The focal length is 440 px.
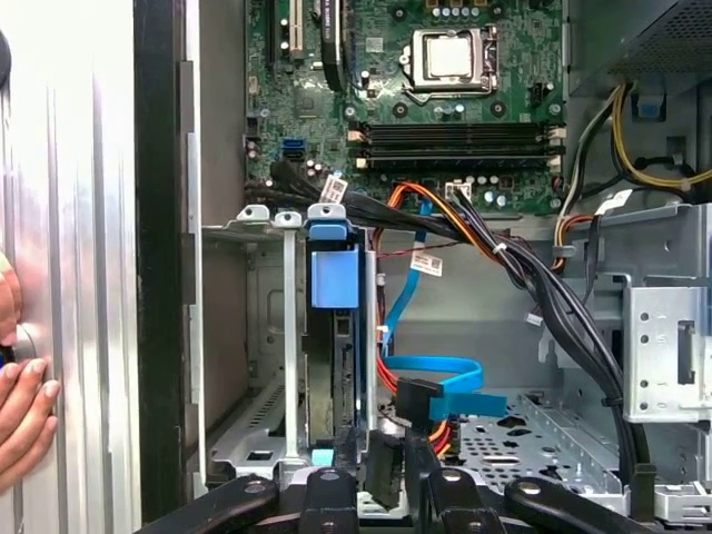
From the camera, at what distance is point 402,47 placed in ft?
1.113

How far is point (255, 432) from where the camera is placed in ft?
0.805

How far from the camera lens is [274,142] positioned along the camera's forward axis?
0.343 m

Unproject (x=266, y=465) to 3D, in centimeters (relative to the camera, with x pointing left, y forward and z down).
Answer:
(4.2, 20.8, 9.1)

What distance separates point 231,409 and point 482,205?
233 millimetres

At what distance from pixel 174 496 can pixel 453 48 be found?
34.2 cm

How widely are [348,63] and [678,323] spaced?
25.0cm

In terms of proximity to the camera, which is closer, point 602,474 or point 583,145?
point 602,474

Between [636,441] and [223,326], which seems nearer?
[636,441]

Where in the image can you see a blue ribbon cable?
(468, 377)

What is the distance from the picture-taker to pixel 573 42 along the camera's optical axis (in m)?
0.338

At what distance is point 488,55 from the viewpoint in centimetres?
33.4

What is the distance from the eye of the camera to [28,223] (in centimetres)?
37.2

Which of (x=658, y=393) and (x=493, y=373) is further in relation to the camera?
(x=493, y=373)

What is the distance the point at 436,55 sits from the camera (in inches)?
13.14

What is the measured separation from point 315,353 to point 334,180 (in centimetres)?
11.1

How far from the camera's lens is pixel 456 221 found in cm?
28.9

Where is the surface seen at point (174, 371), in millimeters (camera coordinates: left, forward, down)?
(78, 191, 43)
